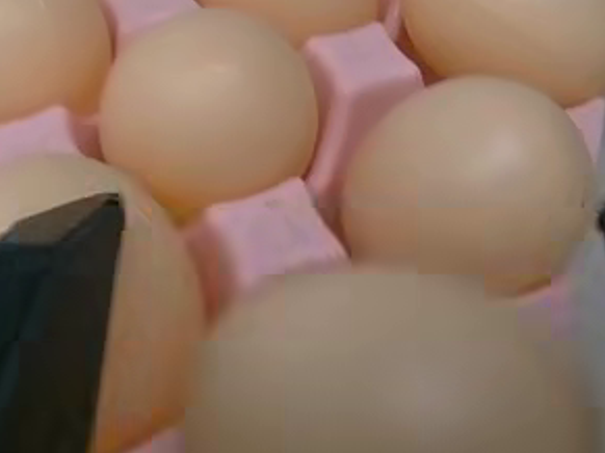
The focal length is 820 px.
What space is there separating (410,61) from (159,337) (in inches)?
2.96

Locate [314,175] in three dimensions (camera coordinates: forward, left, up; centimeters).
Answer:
(14.4, -0.2, 0.9)

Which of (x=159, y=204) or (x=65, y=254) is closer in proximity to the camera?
(x=65, y=254)

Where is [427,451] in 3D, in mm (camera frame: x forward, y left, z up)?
(88, -13, -24)

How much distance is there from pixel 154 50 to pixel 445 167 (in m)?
0.050

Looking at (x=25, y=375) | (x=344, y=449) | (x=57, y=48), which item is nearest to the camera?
(x=25, y=375)

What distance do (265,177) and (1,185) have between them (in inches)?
1.61

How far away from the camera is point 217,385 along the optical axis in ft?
0.332

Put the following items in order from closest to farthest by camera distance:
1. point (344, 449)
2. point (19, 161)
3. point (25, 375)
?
1. point (25, 375)
2. point (344, 449)
3. point (19, 161)

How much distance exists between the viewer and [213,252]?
12.5 cm

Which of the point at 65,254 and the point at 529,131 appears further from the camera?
the point at 529,131

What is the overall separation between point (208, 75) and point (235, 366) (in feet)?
0.165

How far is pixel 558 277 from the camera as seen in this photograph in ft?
0.411

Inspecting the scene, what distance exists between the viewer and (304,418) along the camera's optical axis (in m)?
0.091

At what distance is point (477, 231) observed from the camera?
0.119m

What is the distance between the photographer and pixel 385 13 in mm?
174

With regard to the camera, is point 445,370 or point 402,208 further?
point 402,208

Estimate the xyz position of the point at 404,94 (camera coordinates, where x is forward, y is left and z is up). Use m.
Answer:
(0.152, -0.019, 0.025)

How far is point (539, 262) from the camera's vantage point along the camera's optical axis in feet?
0.399

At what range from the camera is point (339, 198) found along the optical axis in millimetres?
143

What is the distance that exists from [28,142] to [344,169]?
0.055m

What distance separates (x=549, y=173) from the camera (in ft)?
0.400

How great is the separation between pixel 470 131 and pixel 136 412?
0.062 metres
